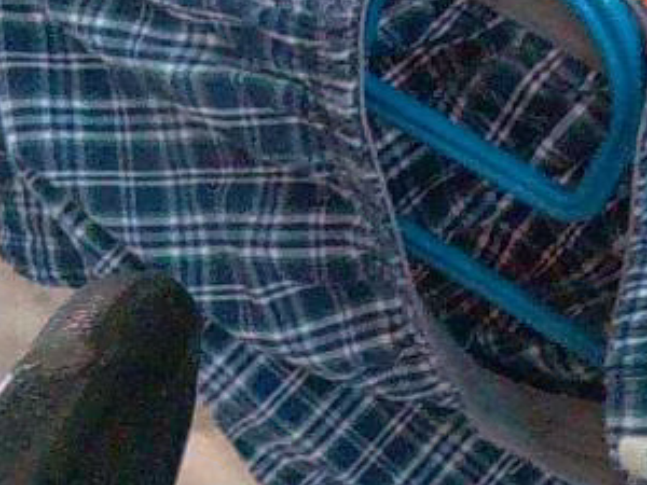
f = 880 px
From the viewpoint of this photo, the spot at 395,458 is 11.0 in away.
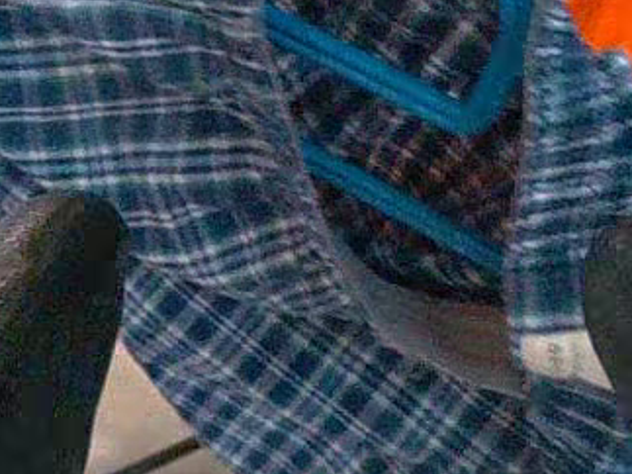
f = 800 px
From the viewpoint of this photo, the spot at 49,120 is 10.0 in away.
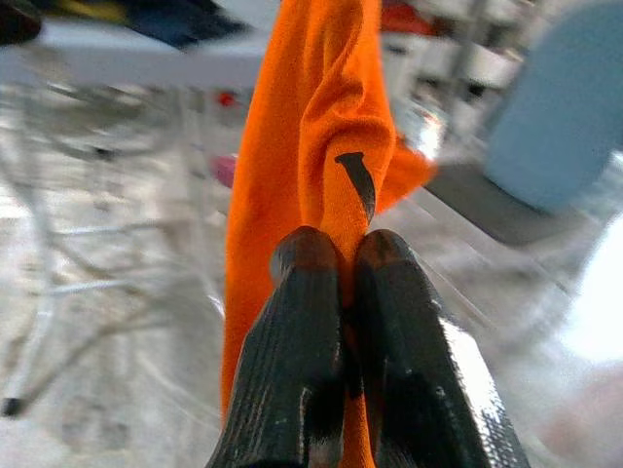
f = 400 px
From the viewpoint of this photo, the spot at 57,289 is 40.0 in away.
